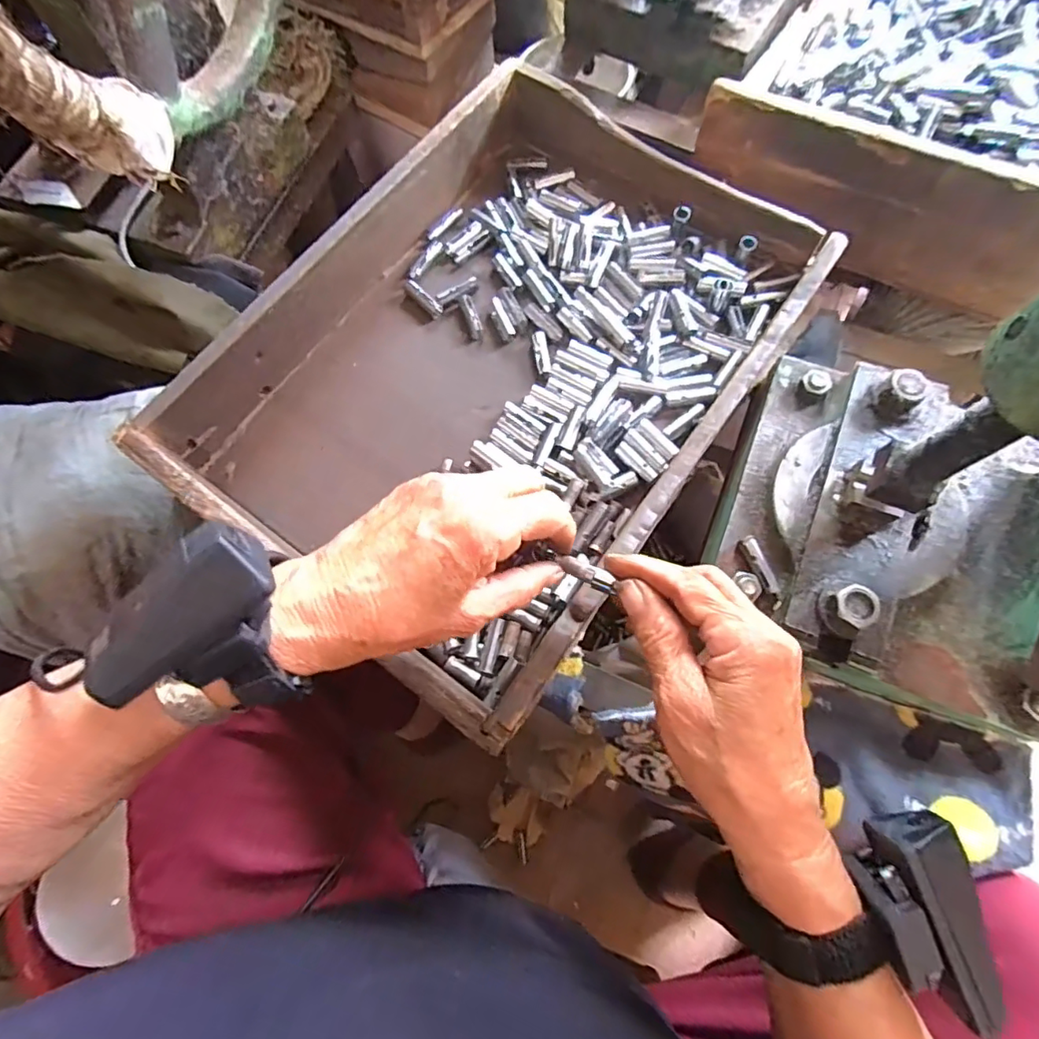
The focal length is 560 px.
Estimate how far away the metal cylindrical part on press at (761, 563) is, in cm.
36.3
